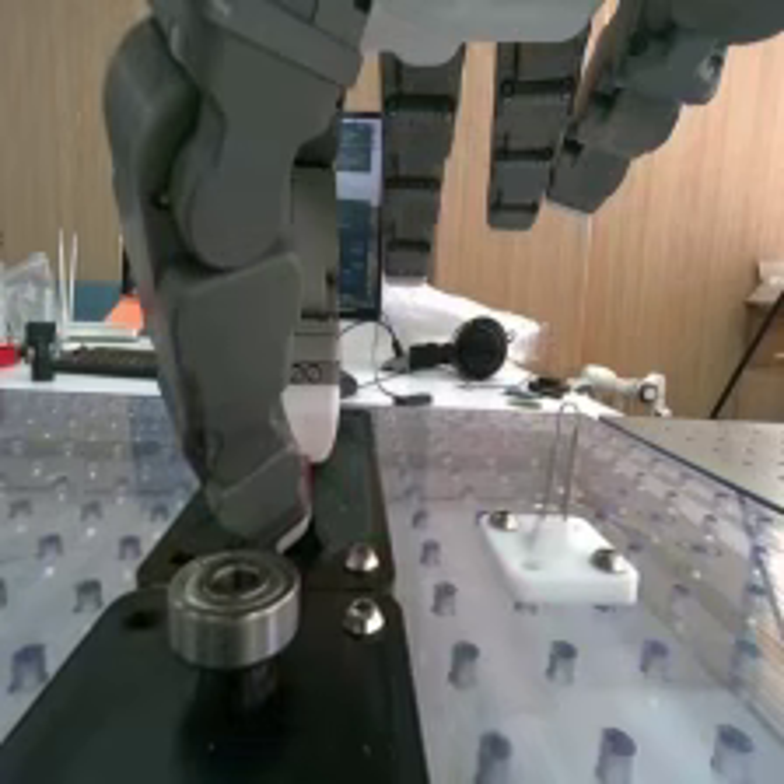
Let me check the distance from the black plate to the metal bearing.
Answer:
It comes to 2.5 centimeters.
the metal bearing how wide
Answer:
2.2 centimeters wide.
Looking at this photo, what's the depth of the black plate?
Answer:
Close to 8.5 centimeters.
